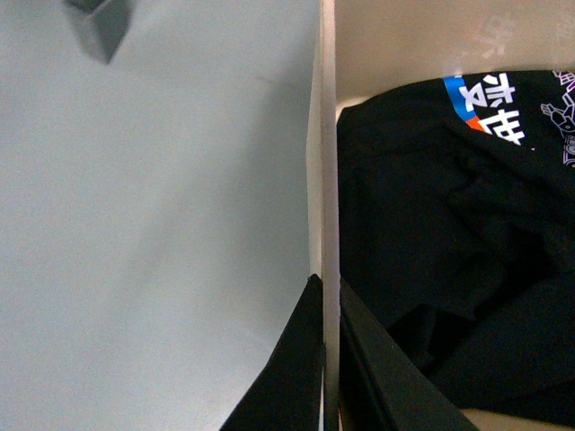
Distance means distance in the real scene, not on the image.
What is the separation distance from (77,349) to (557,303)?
0.390m

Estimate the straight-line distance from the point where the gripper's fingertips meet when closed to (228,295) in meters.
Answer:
0.244

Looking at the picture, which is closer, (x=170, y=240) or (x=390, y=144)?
(x=390, y=144)

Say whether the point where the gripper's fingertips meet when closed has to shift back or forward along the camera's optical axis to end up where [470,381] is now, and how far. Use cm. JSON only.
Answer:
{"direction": "forward", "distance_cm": 12.9}

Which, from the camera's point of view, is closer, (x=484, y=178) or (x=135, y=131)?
(x=484, y=178)

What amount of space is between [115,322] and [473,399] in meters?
0.298

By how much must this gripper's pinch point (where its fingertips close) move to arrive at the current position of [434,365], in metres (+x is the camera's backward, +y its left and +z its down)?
(-0.133, -0.087, 0.077)

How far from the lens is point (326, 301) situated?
0.081 m

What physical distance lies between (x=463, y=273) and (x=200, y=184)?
23.6cm

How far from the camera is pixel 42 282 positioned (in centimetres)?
33.3

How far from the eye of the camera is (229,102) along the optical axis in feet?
1.147

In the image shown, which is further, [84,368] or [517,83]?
[84,368]

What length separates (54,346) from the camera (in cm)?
32.8

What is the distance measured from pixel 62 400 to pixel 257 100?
1.091 feet

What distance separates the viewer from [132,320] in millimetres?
330

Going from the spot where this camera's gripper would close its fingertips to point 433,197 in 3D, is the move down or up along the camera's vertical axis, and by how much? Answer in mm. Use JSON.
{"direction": "up", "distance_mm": 35}

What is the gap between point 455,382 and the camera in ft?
0.756

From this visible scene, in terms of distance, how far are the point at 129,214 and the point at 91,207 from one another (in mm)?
38

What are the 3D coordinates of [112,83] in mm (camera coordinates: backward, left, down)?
(-352, 172, -136)

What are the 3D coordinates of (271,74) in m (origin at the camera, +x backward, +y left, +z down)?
(-0.352, 0.015, -0.145)

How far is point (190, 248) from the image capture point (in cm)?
33.6

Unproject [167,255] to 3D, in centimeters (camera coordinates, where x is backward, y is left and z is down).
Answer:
(-33.6, 11.2, 3.2)

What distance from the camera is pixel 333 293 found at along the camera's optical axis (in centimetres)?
7.9

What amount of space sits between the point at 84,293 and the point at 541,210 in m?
0.383

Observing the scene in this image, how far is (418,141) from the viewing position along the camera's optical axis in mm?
260
